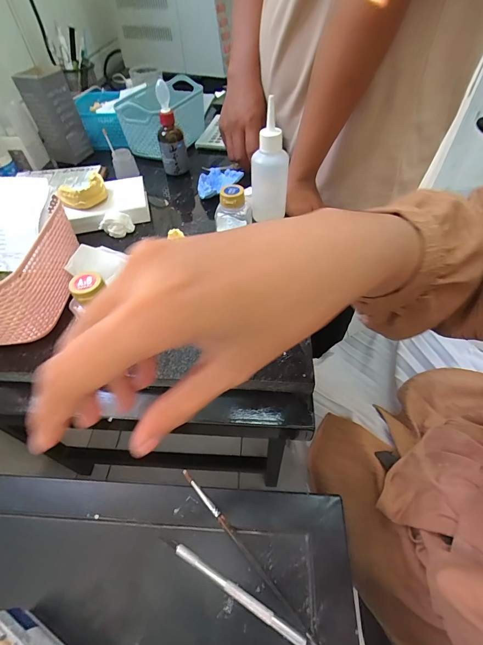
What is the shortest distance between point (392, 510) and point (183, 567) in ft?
0.820

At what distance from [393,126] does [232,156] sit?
0.882 feet

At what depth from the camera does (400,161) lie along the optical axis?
481 millimetres

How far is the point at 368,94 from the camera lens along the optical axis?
33.5 centimetres

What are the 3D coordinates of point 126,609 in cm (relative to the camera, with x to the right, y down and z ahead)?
(-9.3, 23.1, 25.0)

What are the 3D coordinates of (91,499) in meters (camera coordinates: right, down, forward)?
(-0.143, 0.168, 0.295)

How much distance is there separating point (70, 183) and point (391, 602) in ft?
2.436

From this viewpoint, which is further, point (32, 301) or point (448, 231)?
point (32, 301)

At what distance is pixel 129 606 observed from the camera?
251 mm

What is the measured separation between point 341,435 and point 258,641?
0.900ft

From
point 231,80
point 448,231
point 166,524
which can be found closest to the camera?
point 448,231

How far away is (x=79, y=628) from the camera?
246 mm

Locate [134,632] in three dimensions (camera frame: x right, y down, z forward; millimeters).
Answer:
(-83, 240, 241)

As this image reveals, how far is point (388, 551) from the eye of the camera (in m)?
0.354

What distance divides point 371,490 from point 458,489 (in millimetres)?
109

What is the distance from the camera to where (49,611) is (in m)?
0.253

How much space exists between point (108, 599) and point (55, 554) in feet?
0.207

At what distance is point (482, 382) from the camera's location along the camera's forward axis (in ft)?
1.593

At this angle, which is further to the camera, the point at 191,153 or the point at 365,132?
the point at 191,153

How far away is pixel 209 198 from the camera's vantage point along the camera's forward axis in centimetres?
49.0

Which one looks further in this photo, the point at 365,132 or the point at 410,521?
the point at 365,132

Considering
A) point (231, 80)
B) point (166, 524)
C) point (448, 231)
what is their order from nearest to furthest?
point (448, 231) < point (166, 524) < point (231, 80)

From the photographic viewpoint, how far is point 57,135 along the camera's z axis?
592 millimetres
